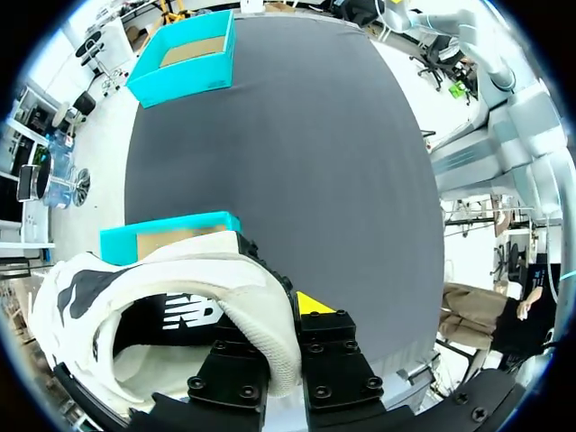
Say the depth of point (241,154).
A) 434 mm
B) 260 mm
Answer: A
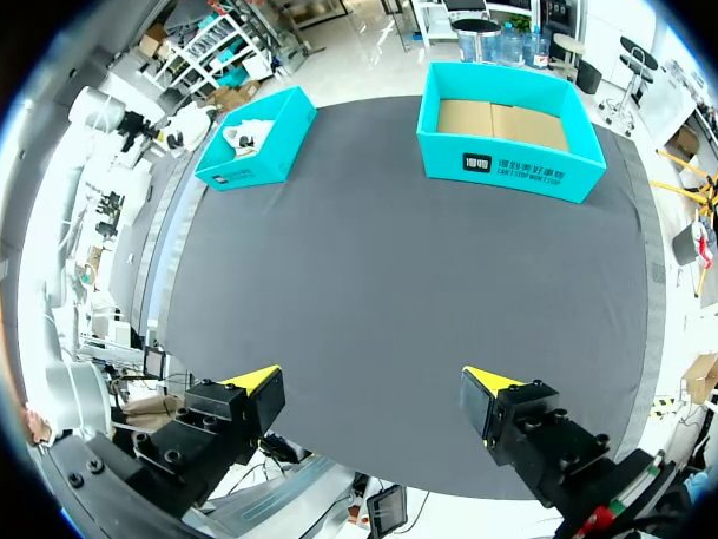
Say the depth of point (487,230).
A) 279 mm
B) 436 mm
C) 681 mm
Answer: B
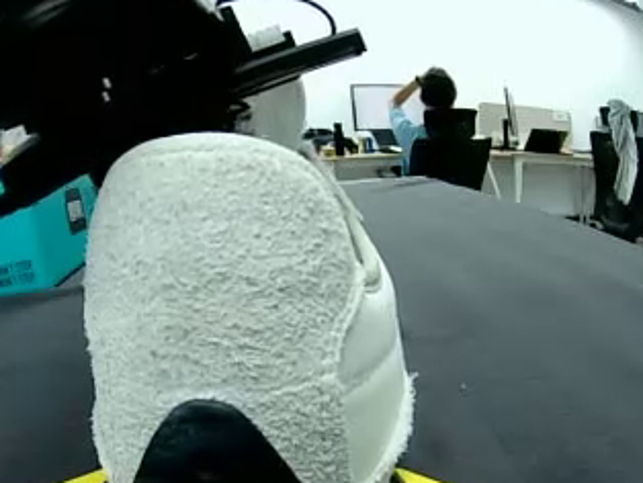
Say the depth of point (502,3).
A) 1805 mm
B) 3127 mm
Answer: B
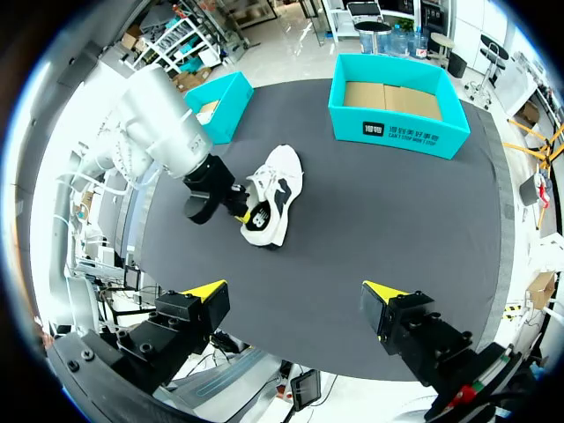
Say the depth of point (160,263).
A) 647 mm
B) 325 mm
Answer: A
